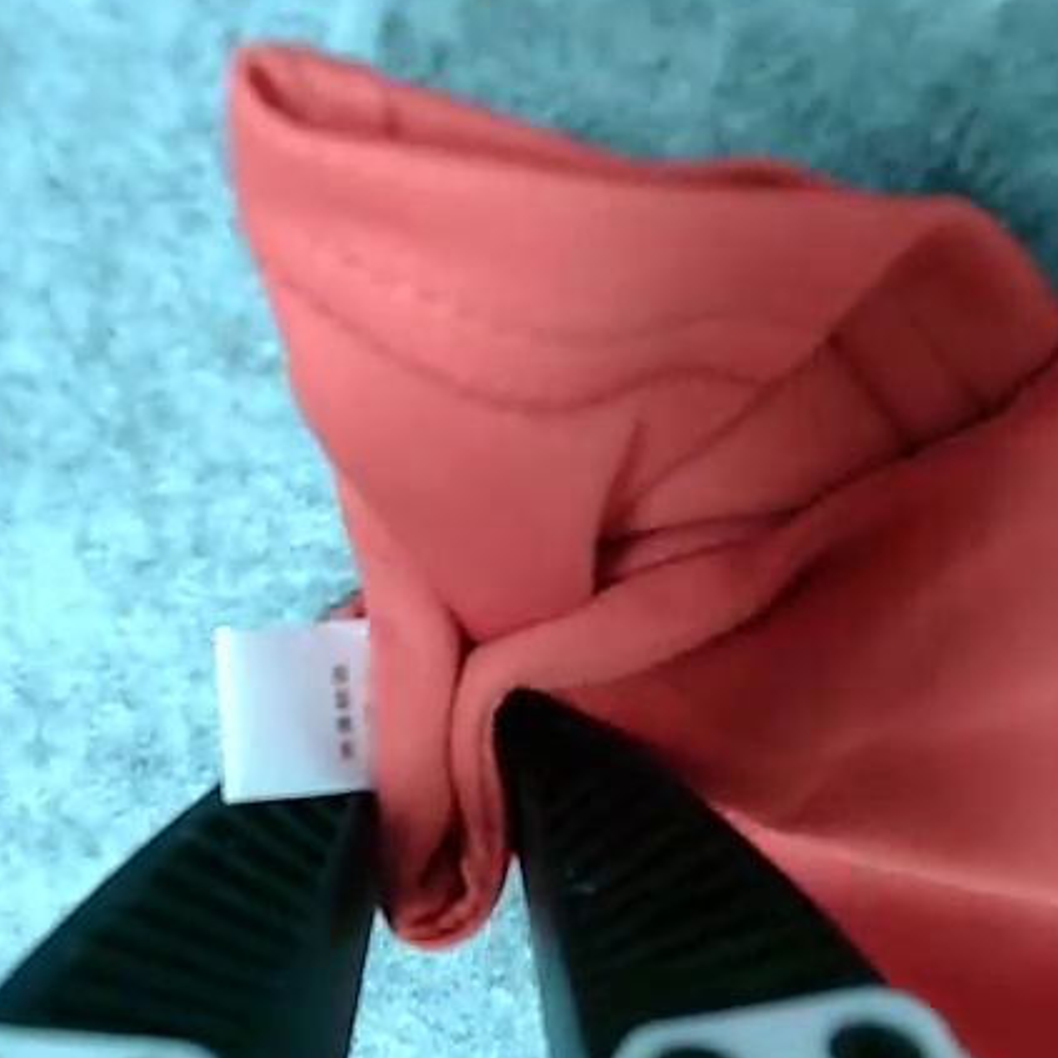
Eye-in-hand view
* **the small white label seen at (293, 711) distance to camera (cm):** 11
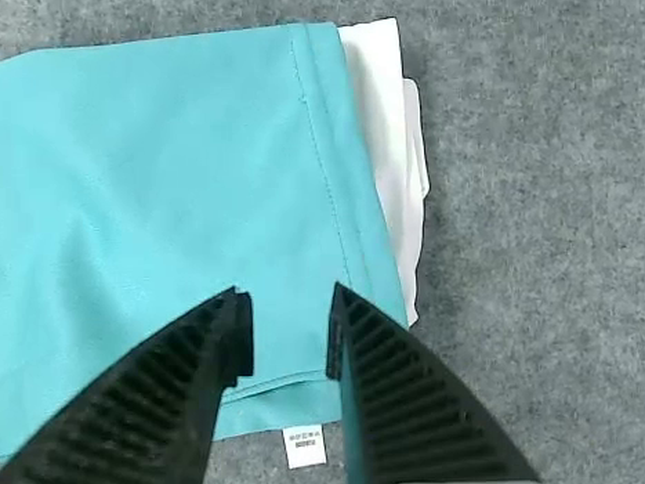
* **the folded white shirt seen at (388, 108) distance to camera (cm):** 25
